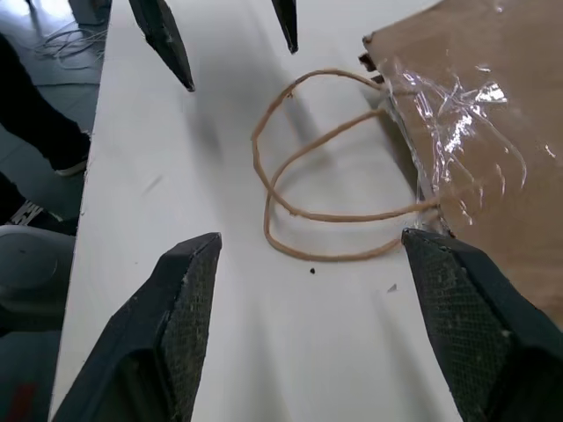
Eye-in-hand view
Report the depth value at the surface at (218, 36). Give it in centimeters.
30.0 cm.
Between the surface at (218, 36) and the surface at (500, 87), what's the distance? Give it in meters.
0.225 m.
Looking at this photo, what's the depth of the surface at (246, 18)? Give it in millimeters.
319 mm.
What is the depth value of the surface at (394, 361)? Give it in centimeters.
15.0 cm.
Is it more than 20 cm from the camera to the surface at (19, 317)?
Yes.
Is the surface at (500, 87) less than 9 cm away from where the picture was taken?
No.
